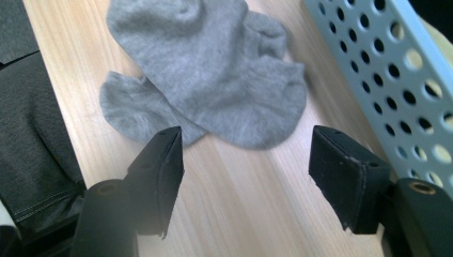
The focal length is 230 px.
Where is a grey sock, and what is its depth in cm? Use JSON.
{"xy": [230, 86], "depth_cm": 17.2}
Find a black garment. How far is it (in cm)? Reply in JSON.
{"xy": [42, 179], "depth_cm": 28.5}
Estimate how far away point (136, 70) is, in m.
0.191
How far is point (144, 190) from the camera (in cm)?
6.7
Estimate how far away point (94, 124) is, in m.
0.190
